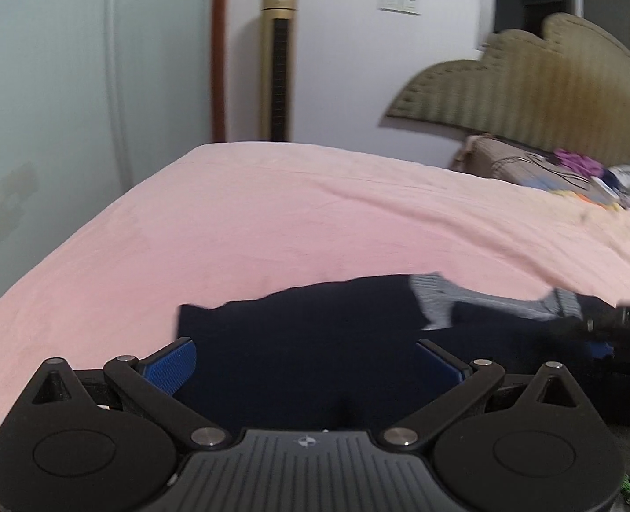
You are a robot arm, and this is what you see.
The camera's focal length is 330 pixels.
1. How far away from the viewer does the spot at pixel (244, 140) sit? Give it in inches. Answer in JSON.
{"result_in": 55.4}
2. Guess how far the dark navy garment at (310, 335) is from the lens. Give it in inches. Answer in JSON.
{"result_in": 9.2}
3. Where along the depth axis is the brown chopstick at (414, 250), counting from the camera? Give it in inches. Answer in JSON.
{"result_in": null}
